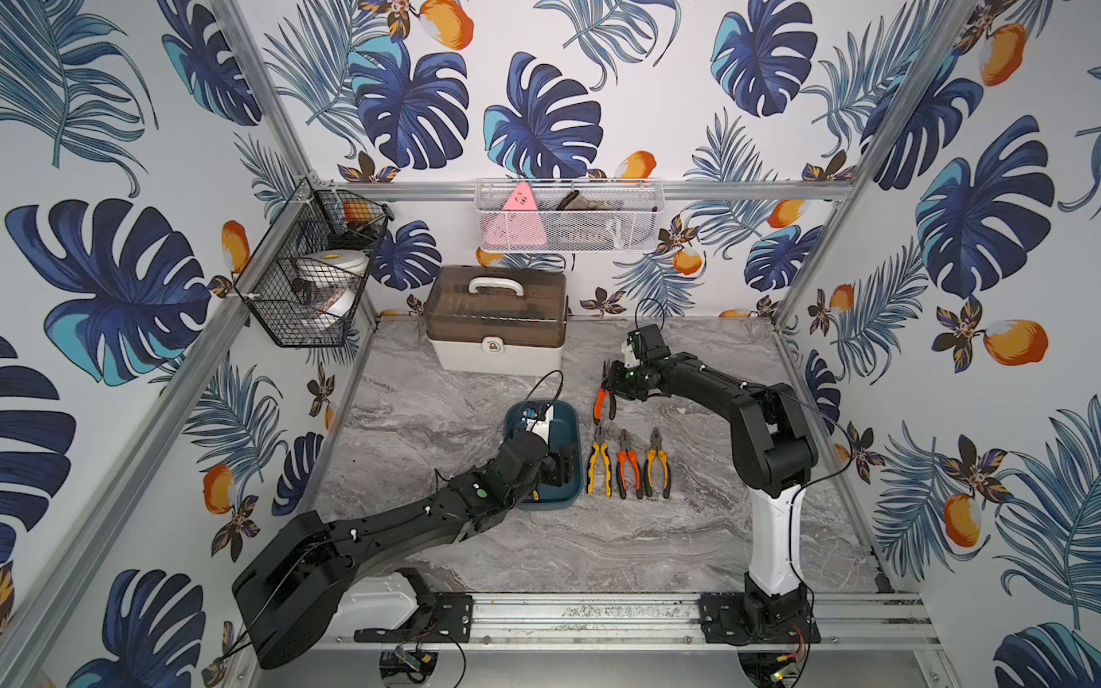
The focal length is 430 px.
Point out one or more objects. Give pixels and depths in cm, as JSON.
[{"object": "orange black cutting pliers", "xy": [656, 449], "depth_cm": 96.0}, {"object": "orange long nose pliers", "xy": [623, 455], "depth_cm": 95.7}, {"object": "white brown toolbox", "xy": [504, 320], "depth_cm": 92.4}, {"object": "white bowl in basket", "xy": [322, 278], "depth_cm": 81.9}, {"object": "pink triangle card", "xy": [518, 223], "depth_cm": 88.5}, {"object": "black wire basket", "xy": [307, 280], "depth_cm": 82.6}]
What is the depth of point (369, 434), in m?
0.998
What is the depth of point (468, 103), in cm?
82.7
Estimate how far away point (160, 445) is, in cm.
55.5
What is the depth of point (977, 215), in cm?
68.0
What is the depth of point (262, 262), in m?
0.774
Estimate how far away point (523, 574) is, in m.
0.811
